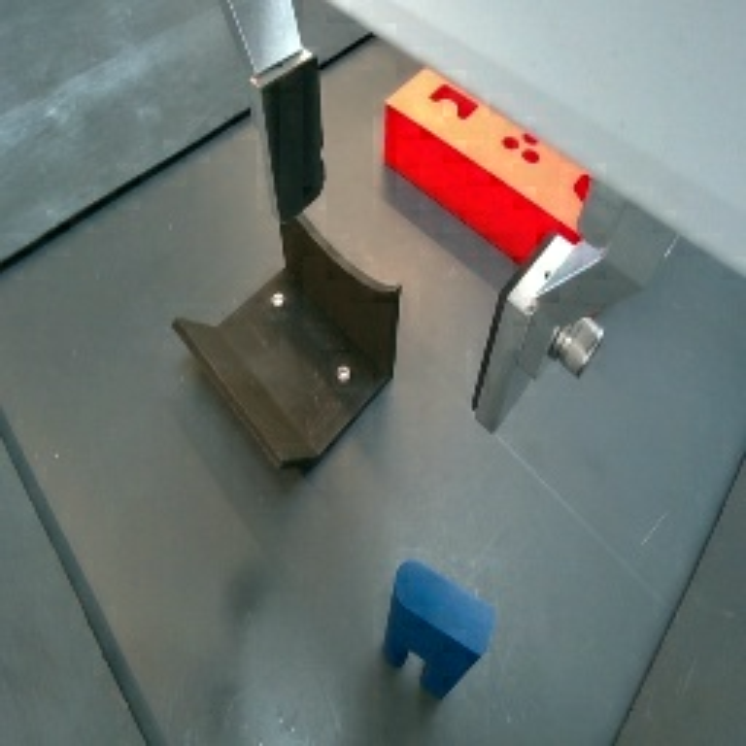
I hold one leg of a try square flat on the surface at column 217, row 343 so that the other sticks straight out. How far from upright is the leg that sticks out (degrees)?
49°

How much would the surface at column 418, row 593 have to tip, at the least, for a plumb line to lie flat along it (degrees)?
89°

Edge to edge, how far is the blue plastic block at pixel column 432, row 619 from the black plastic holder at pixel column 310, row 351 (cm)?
9.3 cm

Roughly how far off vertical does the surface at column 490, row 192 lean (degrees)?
0°

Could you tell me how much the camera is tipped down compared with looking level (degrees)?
55°

